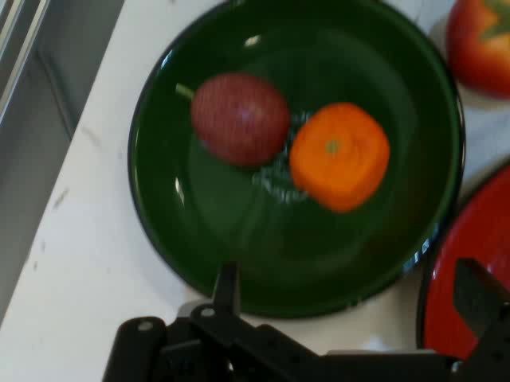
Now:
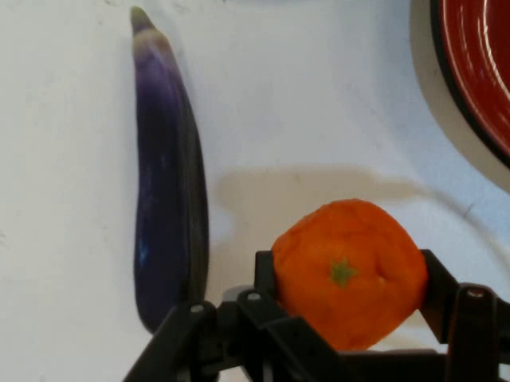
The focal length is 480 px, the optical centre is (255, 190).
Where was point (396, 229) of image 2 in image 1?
out of view
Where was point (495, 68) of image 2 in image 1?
out of view
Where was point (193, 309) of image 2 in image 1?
on the gripper
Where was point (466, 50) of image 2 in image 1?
out of view
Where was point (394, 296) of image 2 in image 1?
out of view
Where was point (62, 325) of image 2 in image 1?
out of view
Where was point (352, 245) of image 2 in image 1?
out of view
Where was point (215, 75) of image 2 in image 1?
out of view
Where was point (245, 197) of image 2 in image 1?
out of view
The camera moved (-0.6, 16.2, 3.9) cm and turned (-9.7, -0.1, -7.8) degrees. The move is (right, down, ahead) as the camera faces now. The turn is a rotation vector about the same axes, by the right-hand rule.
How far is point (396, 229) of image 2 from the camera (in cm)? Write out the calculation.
Match in image 1: out of view, so can't triangulate
Depth by eye ≈ 16.7 cm
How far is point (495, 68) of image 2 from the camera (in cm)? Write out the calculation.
Match in image 1: out of view, so can't triangulate
Depth by eye ≈ 26.5 cm
